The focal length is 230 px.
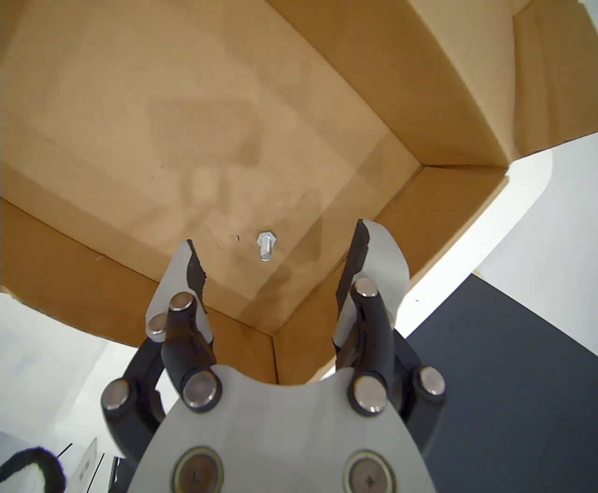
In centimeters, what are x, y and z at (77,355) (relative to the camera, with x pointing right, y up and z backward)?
(-19.5, -10.8, -20.0)

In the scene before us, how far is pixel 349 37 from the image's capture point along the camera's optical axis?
11.1 centimetres

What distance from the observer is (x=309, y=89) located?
14.3 cm

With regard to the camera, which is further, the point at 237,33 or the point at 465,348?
the point at 465,348

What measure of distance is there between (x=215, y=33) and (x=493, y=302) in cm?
94.7

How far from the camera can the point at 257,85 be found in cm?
13.8

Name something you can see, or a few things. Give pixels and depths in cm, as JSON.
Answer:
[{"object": "small silver bolt", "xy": [265, 245], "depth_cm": 17.0}]

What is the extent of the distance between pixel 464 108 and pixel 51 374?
15.36 inches

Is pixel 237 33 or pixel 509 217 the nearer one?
pixel 237 33

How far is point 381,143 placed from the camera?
0.162 m

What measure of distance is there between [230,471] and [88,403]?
299 millimetres

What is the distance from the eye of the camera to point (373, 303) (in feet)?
0.258

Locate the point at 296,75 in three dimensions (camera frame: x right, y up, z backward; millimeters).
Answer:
(6, 104, -139)

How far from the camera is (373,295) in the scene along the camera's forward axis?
0.080 meters

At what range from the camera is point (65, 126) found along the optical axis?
13.1 centimetres

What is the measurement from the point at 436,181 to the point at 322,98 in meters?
0.098

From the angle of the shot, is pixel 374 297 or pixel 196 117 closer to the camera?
pixel 374 297

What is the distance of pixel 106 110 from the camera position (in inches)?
5.18
